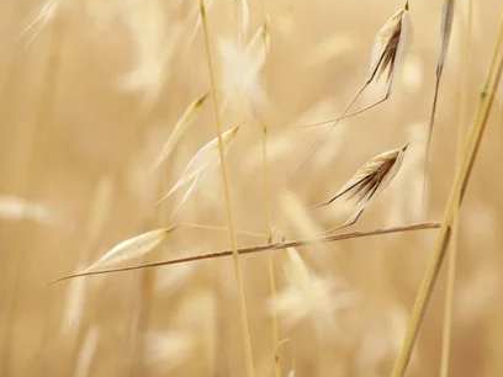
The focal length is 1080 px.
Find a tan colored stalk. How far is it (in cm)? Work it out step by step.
Pixel: (261, 247)
Edge pixels: (47, 283), (439, 224)
Apparent size = sqrt((439 - 47)^2 + (283 - 224)^2) = 396 px
Physical size ≈ 10.5 cm
Distance from the camera = focal length * physical size / apparent size = 1080 * 10.5 / 396 = 28.6 cm
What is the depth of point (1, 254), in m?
0.481
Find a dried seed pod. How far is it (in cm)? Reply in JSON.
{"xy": [439, 64], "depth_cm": 27.7}
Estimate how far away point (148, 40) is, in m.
0.445
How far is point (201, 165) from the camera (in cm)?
32.2
